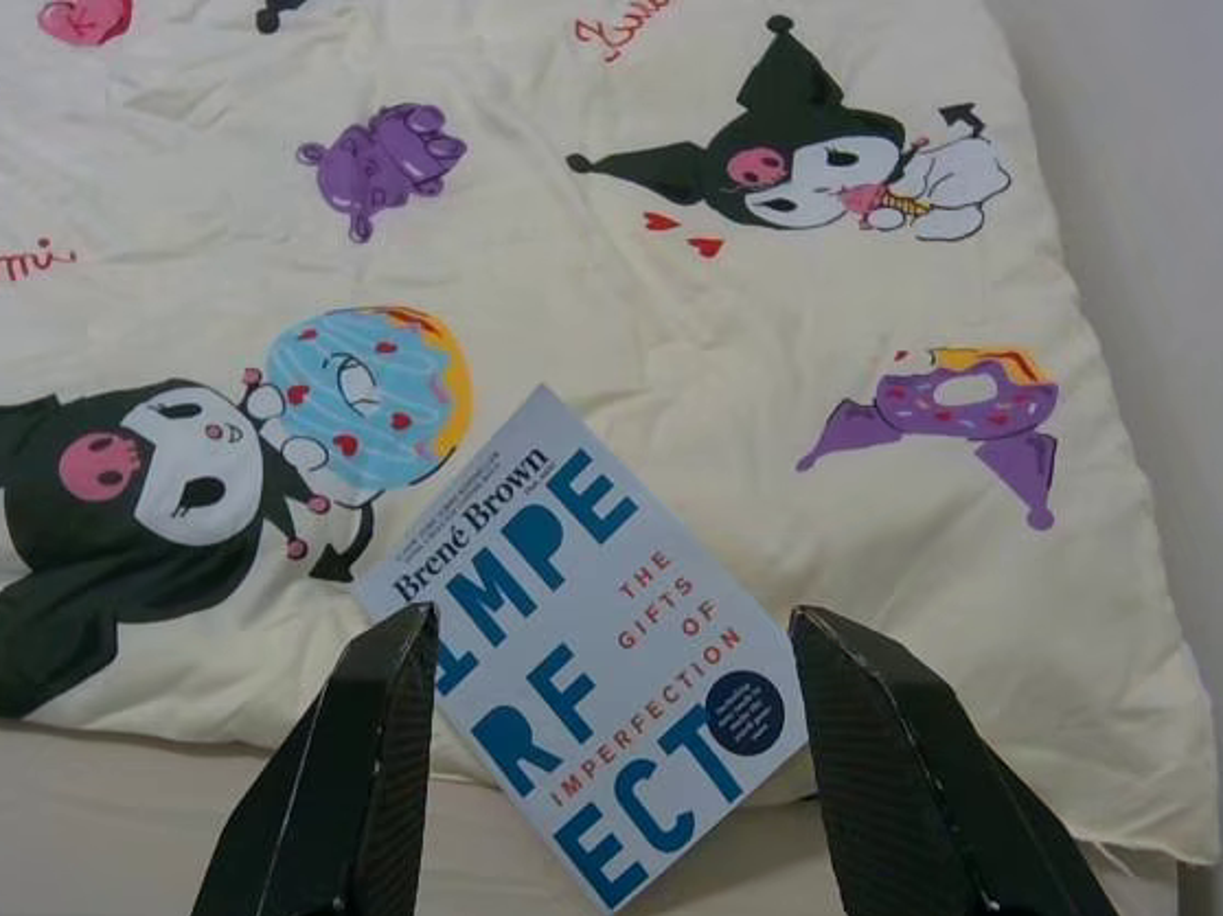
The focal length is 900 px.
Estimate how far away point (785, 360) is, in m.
0.490
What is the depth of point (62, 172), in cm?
59.8
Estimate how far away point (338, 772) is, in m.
0.078
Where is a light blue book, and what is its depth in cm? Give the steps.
Location: (588, 647)
Opposite edges: (445, 492), (728, 812)
Size in the image = √((728 - 445)² + (812 - 492)²) = 427 px
True size ≈ 19.1 cm
Depth = focal length · true size / size in the image = 900 · 19.1 / 427 = 40.3 cm
